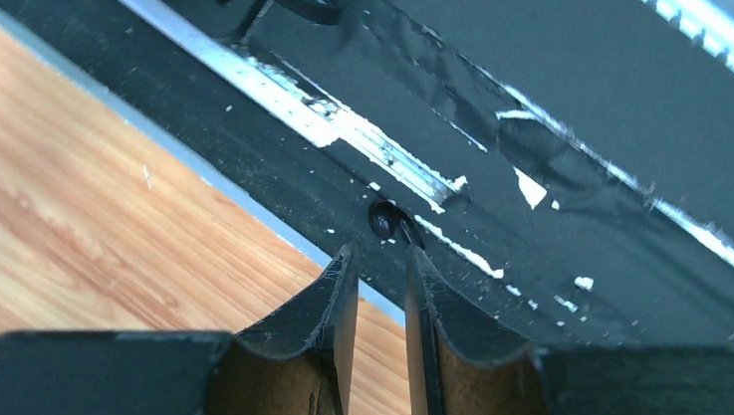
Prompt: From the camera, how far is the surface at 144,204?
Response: 18.6 cm.

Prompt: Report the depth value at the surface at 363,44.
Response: 16.7 cm.

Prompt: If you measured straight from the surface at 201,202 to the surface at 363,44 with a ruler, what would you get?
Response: 9.3 cm.

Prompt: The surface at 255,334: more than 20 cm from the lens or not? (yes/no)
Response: No.

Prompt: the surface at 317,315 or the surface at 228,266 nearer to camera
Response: The surface at 317,315.

